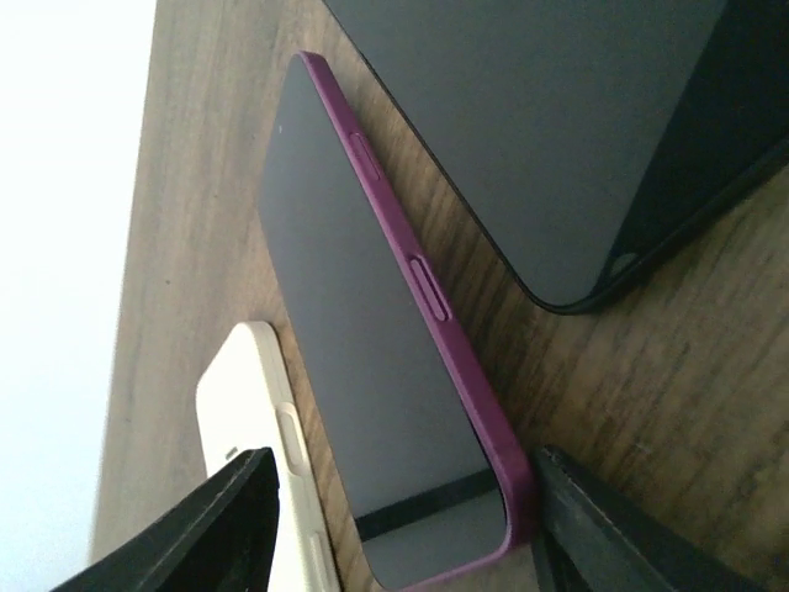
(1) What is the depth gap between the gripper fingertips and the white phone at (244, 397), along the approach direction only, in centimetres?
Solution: 8.2 centimetres
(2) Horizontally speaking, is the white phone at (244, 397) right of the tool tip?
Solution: No
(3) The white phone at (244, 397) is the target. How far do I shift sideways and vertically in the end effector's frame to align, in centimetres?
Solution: Left 6.1 centimetres / down 4.1 centimetres
